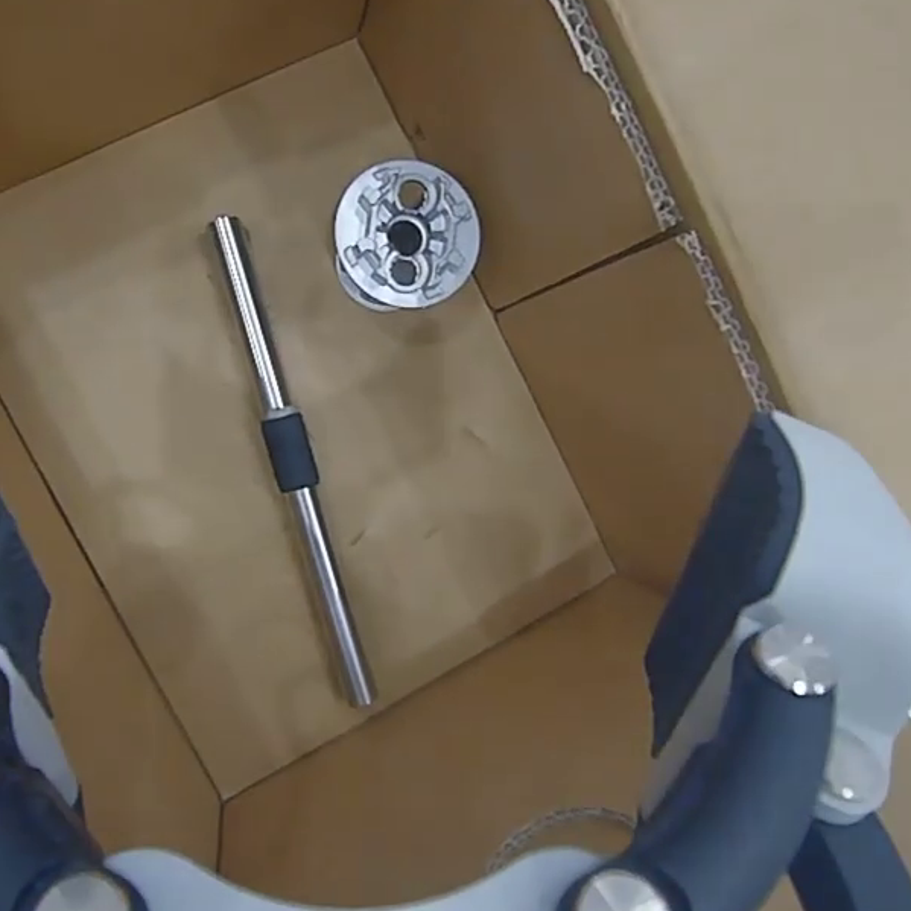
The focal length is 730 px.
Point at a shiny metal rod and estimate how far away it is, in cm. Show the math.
Pixel: (231, 241)
Endpoints: (222, 215), (362, 706)
Span in the image = √((362 - 222)² + (706 - 215)²) = 511 px
True span ≈ 22.8 cm
Depth = focal length × true span / span in the image = 730 × 22.8 / 511 = 32.6 cm
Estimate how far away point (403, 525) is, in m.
0.346
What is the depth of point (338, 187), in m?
0.345
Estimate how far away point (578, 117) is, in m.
0.225
